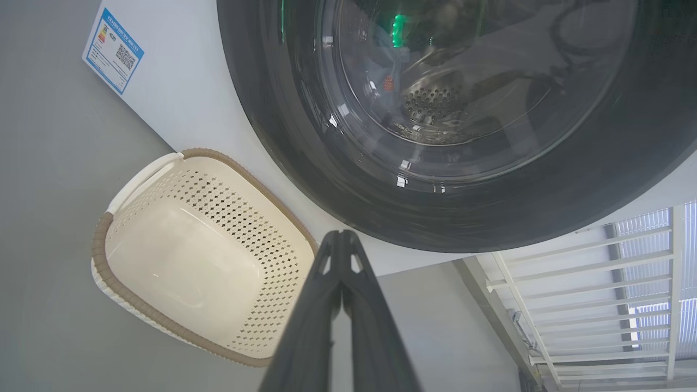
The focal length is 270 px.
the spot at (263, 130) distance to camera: 32.3 centimetres
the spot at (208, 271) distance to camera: 45.9 centimetres
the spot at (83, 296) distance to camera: 31.5 centimetres
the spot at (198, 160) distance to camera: 37.6 centimetres
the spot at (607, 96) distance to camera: 24.2 centimetres
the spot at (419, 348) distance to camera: 84.7 centimetres
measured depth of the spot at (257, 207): 44.8 centimetres
